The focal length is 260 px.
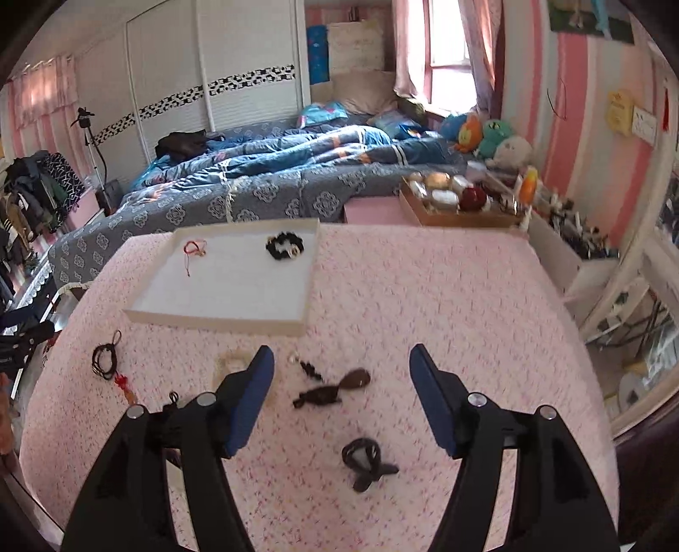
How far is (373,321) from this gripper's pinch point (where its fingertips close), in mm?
226

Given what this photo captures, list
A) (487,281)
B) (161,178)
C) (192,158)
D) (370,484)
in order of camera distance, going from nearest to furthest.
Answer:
(370,484) < (487,281) < (161,178) < (192,158)

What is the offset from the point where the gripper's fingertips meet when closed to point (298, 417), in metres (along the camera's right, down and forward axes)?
(-0.048, 0.115, 0.127)

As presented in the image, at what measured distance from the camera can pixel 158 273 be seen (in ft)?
1.43

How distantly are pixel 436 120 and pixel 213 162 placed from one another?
1.55m

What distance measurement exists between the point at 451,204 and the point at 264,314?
50.3cm

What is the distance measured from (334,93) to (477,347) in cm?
264.5

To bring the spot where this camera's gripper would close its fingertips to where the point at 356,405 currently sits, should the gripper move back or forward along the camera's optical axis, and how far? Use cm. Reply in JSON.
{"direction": "forward", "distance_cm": 13.6}

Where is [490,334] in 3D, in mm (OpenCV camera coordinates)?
(210, 78, 319)

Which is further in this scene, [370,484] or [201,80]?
[201,80]

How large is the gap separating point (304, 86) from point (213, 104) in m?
0.96

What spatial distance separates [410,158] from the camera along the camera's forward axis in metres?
0.94

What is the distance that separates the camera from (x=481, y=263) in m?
0.43

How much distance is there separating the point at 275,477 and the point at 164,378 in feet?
0.66

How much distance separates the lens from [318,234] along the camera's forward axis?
1.499 feet

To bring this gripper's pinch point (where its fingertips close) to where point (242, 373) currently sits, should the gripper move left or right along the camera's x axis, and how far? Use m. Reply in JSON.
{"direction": "left", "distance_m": 0.038}

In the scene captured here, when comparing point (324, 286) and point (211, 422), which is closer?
point (211, 422)

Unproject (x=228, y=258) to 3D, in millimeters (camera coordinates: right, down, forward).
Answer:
(-209, -38, 458)

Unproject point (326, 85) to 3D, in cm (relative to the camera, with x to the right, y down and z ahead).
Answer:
(-13.8, -196.1, 211.5)

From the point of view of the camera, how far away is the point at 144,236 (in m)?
0.56

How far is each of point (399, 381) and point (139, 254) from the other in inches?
24.52

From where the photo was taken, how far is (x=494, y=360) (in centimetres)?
28.9

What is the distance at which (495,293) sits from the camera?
373mm

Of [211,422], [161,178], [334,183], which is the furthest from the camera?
[161,178]

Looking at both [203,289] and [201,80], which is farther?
[201,80]

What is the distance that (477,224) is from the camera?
1.917 feet

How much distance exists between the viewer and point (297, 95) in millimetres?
2086
